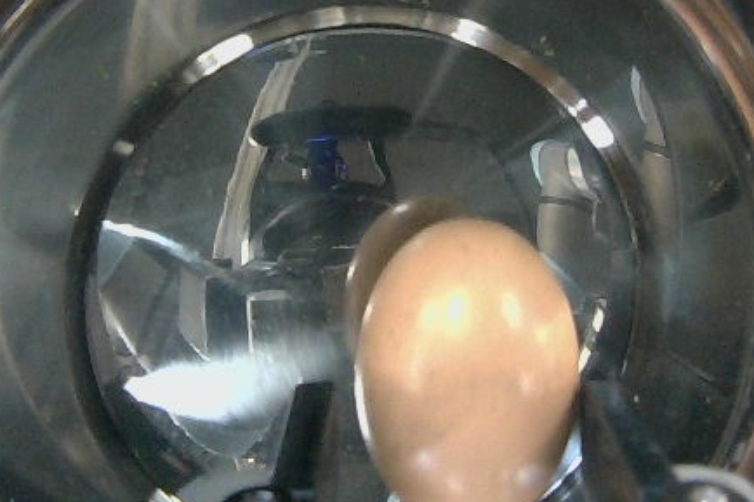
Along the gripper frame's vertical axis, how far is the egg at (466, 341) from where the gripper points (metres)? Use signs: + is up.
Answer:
0.026
